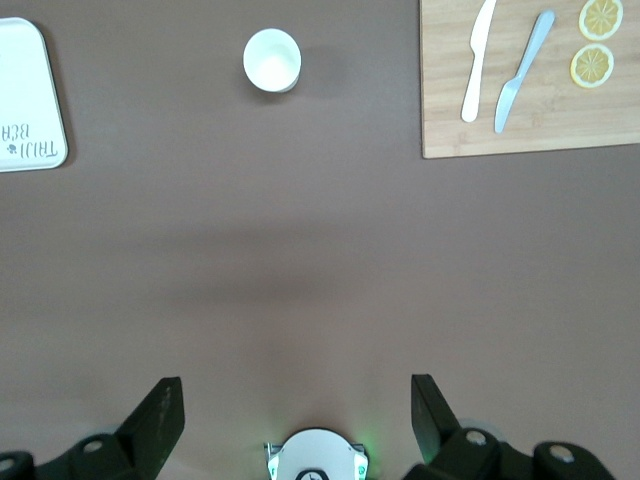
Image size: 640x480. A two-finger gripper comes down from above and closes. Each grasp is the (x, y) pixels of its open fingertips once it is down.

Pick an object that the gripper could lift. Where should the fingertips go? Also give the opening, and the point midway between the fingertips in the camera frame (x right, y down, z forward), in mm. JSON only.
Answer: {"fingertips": [[251, 87], [302, 47]], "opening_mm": 90, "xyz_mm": [-64, -244, 540]}

